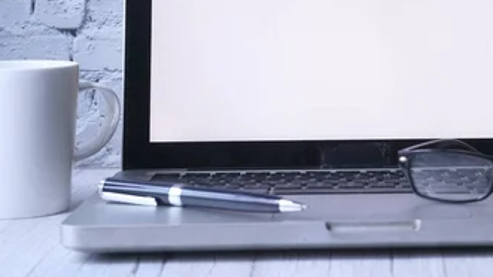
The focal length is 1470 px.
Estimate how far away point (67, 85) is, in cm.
94.1
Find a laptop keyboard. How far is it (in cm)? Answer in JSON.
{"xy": [364, 180], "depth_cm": 94.6}
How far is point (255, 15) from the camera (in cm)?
102.5
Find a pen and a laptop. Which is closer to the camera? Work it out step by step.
Pen: pixel (191, 197), depth ≈ 85.9 cm
Laptop: pixel (352, 51), depth ≈ 102.4 cm
Compare the depths: 85.9 < 102.4
Closer: pen
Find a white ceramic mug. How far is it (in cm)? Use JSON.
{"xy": [18, 136], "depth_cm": 91.8}
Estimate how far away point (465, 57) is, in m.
1.025
